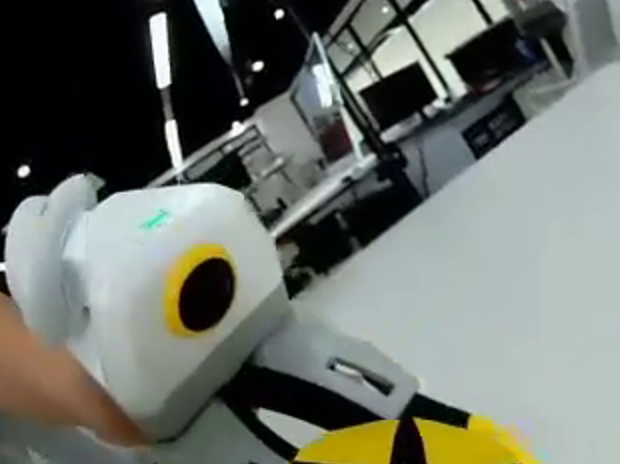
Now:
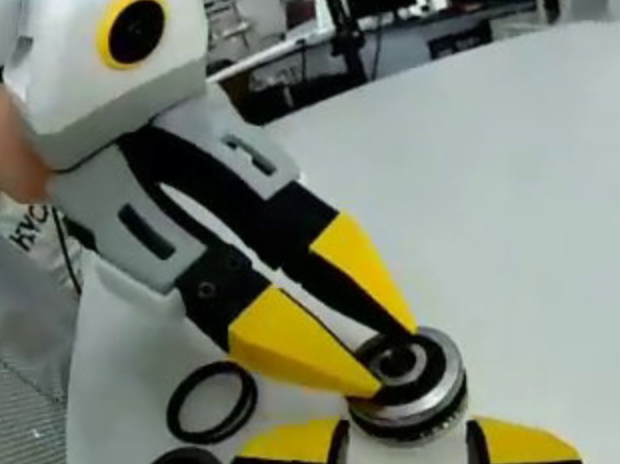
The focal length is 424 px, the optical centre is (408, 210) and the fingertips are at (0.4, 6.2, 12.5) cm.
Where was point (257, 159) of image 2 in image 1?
[368, 376]
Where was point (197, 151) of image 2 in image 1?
[303, 383]
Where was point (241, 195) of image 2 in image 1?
[358, 415]
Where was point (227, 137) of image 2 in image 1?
[330, 360]
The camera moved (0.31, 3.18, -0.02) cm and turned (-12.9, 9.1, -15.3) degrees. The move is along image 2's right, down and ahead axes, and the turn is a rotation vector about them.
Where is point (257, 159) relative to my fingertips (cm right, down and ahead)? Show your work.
Same point in image 1: (368, 376)
Lens distortion: too large to triangulate
Depth by eye ~ 15.3 cm
Right of the camera ~ -5.7 cm
Down from the camera ~ -2.0 cm
From the fingertips = (right, down, depth) - fingertips = (-5.7, -2.0, 15.3) - (0.4, 6.2, 12.5) = (-6.1, -8.2, 2.8) cm
Would closing now pinch that exact spot? no
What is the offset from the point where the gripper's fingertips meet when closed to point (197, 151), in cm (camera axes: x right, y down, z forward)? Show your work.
Same point in image 1: (303, 383)
Lens distortion: too large to triangulate
Depth by eye ~ 14.2 cm
Right of the camera ~ -7.8 cm
Down from the camera ~ -2.2 cm
From the fingertips = (right, down, depth) - fingertips = (-7.8, -2.2, 14.2) - (0.4, 6.2, 12.5) = (-8.2, -8.4, 1.7) cm
Would closing now pinch that exact spot? no
